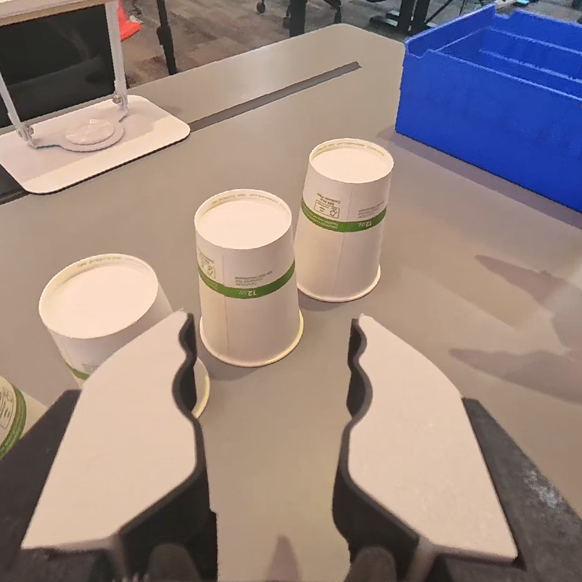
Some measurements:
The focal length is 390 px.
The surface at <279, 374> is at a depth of 306 mm.
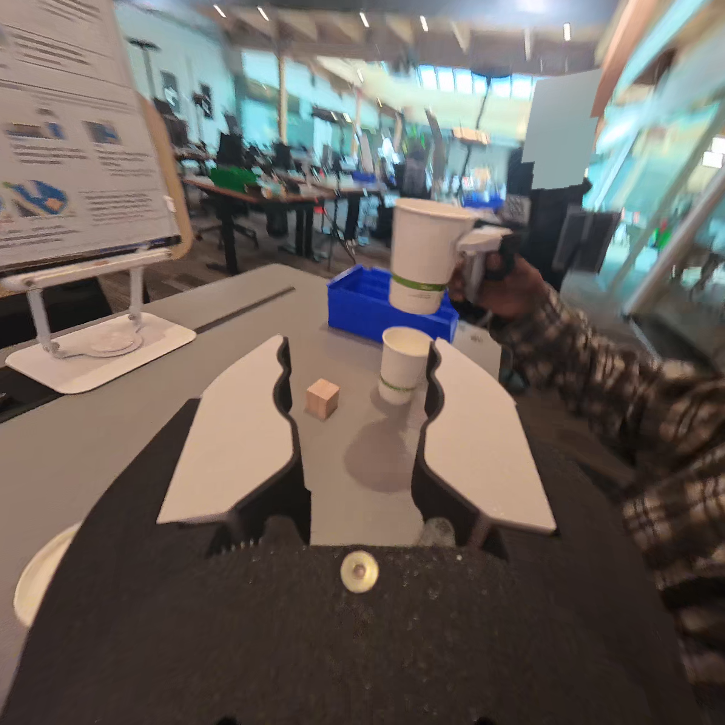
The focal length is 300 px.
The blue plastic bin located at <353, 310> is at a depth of 674 mm.
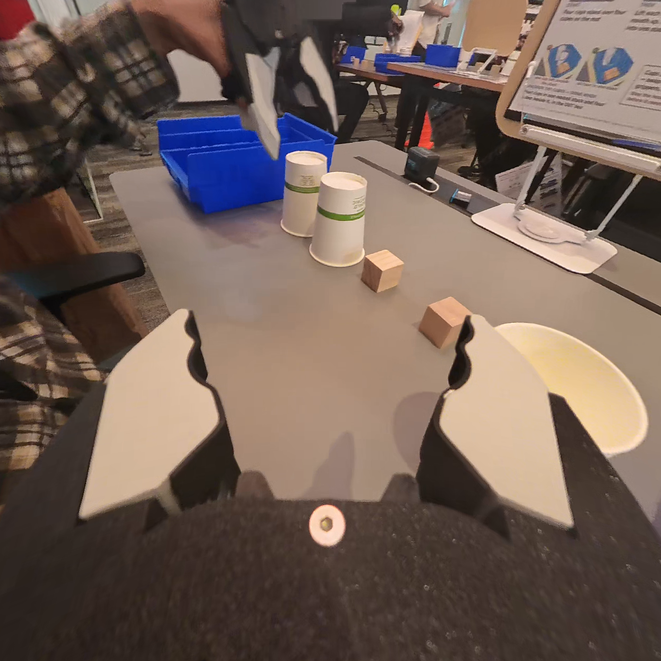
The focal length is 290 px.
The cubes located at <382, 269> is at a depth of 378 mm.
